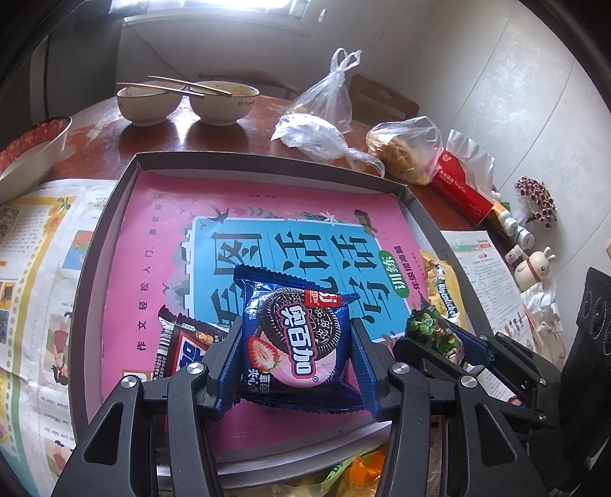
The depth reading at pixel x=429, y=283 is 196 mm.
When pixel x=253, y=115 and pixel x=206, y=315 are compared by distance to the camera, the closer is pixel x=206, y=315.
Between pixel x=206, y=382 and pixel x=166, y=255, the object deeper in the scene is pixel x=166, y=255.
